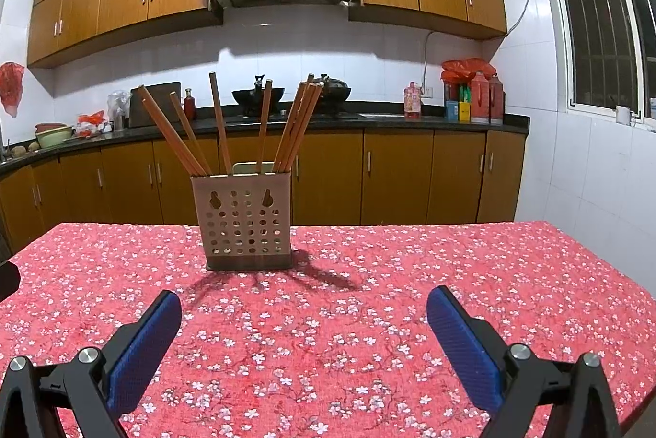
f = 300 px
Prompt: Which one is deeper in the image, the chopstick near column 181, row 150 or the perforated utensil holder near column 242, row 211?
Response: the perforated utensil holder

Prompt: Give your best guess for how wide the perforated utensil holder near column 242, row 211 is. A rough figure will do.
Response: ~128 mm

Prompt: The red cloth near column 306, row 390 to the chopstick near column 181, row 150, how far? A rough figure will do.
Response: ~301 mm

